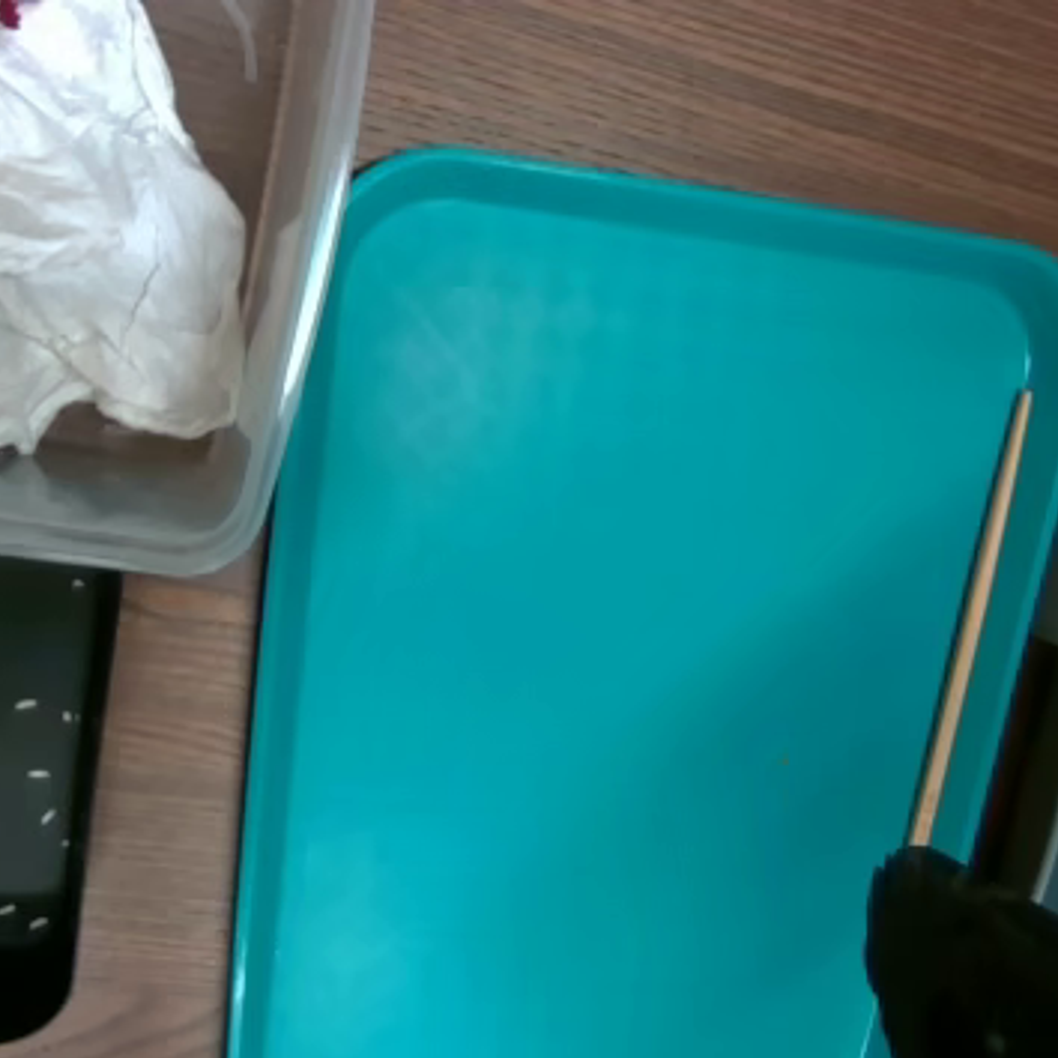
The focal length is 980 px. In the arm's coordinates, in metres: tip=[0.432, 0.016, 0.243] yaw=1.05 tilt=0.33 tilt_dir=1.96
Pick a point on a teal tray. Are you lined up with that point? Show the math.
Teal tray: pixel (661, 387)
Spot straight below the gripper: (258, 505)
Offset right in the image ≈ 0.144 m
Offset up in the image ≈ 0.038 m
Image right, in the arm's axes = (cos(yaw), sin(yaw)) = (cos(1.05), sin(1.05)) = (0.498, 0.867)
Image up, in the arm's axes = (-sin(yaw), cos(yaw)) = (-0.867, 0.498)
Move = offset right × image right + offset up × image up = 0.144 × (0.498, 0.867) + 0.038 × (-0.867, 0.498) = (0.039, 0.144) m
Goal = tip + move = (0.432, 0.016) + (0.039, 0.144) = (0.471, 0.160) m
Distance to move = √(0.039² + 0.144²) = 0.149 m
Lined up (within 0.02 m)? 0.149 ≥ 0.02, so no
